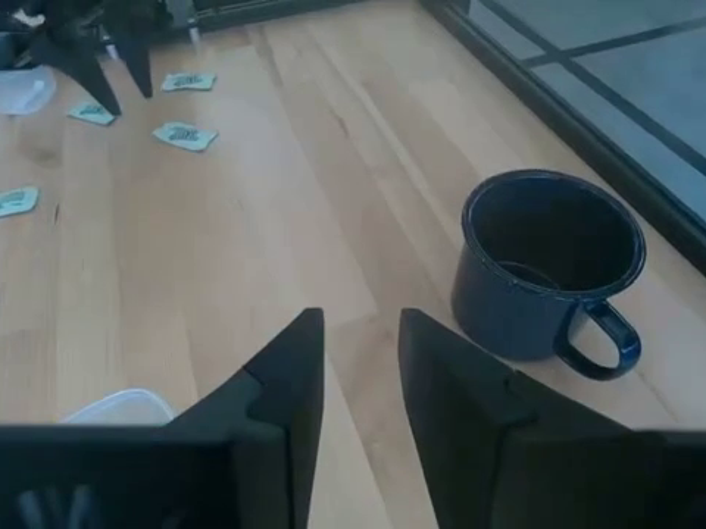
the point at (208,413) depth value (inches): 2.4
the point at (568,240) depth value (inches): 13.3
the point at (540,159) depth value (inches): 18.4
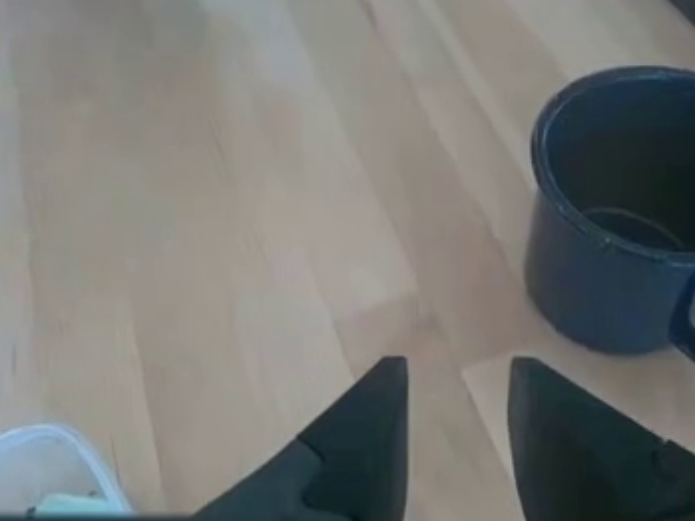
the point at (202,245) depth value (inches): 13.9
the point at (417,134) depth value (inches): 15.1
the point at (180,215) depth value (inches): 14.4
